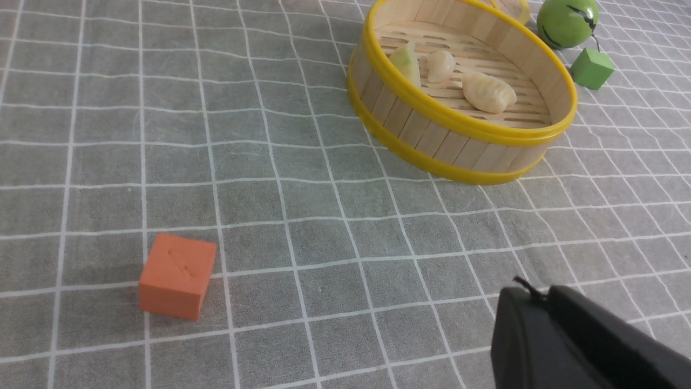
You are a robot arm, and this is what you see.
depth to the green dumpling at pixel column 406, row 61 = 47 centimetres.
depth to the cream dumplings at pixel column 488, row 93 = 48 centimetres.
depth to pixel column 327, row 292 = 35 centimetres.
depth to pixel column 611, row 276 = 45 centimetres.
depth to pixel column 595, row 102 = 67 centimetres.
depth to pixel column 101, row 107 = 39 centimetres.
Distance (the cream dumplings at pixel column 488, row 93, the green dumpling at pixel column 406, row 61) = 9 centimetres.
